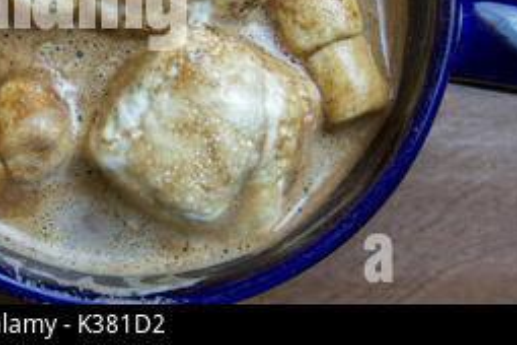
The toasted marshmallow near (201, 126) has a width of three centimetres.
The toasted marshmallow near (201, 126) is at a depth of eighteen centimetres.
